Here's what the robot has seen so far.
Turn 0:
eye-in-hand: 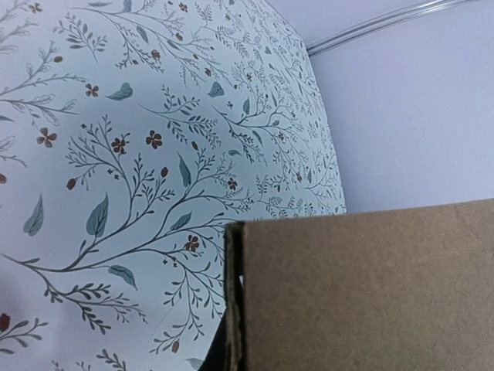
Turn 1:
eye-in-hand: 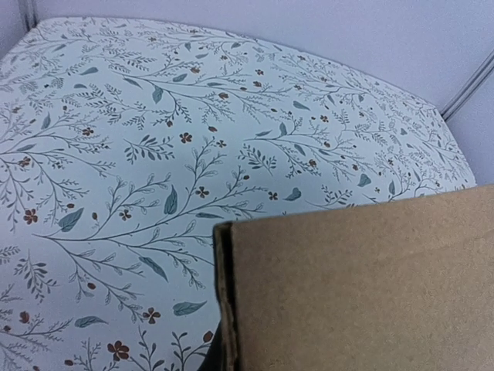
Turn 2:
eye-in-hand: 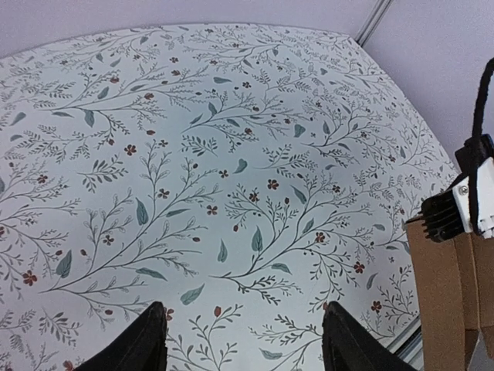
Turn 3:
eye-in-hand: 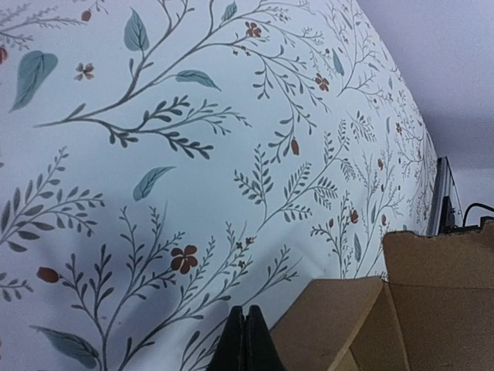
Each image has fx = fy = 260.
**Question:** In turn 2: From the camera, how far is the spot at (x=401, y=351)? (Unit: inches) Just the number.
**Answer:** 10.9

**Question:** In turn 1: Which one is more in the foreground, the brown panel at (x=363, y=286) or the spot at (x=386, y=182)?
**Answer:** brown panel at (x=363, y=286)

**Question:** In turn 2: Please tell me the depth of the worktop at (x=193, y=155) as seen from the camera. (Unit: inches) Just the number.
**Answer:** 13.7

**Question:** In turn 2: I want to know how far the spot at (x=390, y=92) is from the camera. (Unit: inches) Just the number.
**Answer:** 23.8

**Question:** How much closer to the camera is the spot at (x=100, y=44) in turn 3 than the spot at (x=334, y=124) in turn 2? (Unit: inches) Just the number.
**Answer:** 13.8

